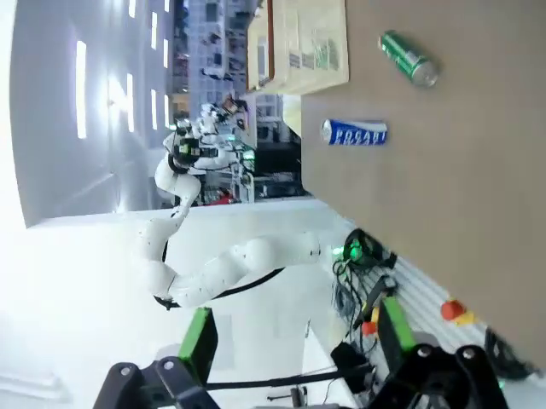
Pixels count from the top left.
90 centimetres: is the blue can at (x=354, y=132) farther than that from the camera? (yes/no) No.
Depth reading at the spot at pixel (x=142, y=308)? I'd say 172.8 centimetres.
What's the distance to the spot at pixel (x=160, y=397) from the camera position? 9.1 centimetres, roughly.
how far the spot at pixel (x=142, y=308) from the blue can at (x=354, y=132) The distance is about 168.8 centimetres.
